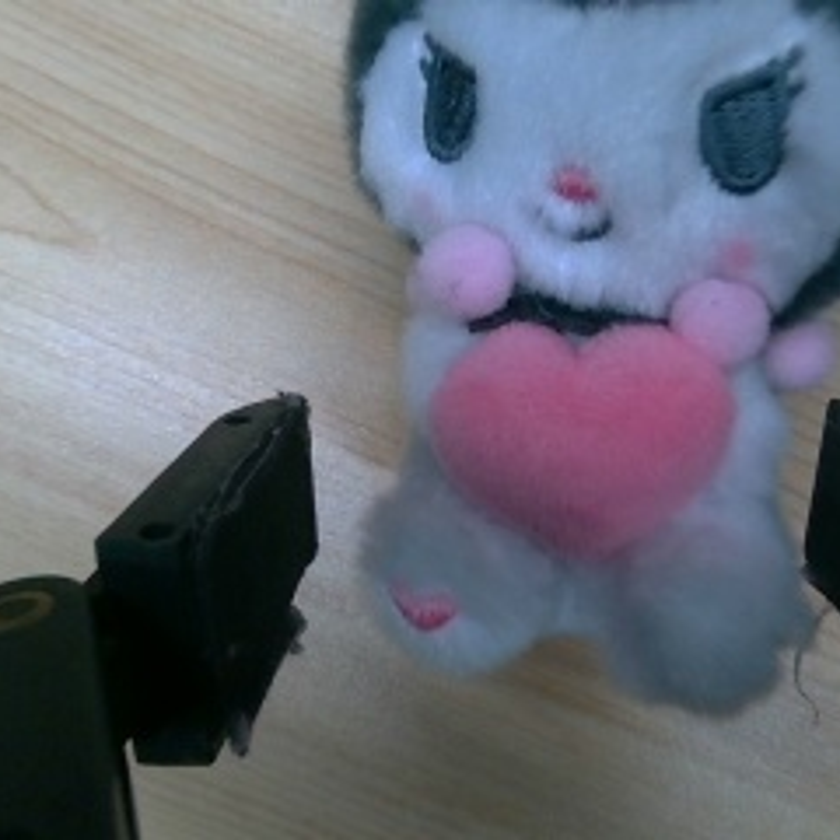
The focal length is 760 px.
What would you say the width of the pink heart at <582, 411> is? 1.1 inches
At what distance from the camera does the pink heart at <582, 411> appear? 3.0 inches
